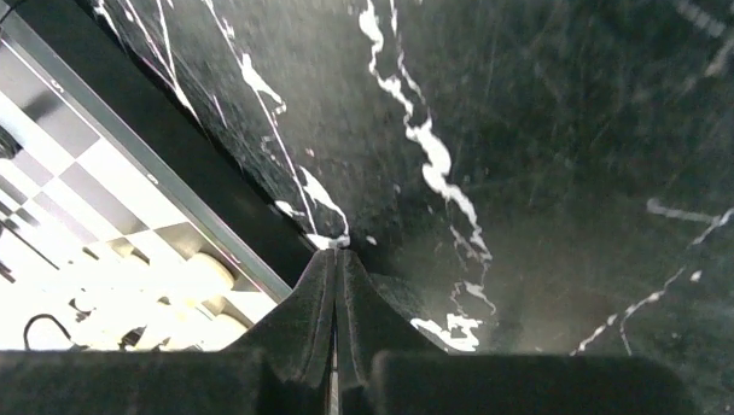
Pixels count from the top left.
In the actual world, the spot at pixel (531, 342) is how far from the spot at pixel (258, 244)? A rough figure will do. Tell me briefly. -> Roughly 8 centimetres in a straight line.
The spot at pixel (730, 389) or the spot at pixel (258, 244), farther from camera? Answer in a sentence. -> The spot at pixel (258, 244) lies farther out.
How much distance separates the camera from the spot at pixel (508, 224)? A rough figure will do. Tell me briefly. -> 10 centimetres, roughly.
Tell which is farther away: the spot at pixel (462, 187) or the spot at pixel (138, 151). Answer in a sentence. -> The spot at pixel (138, 151) lies farther out.
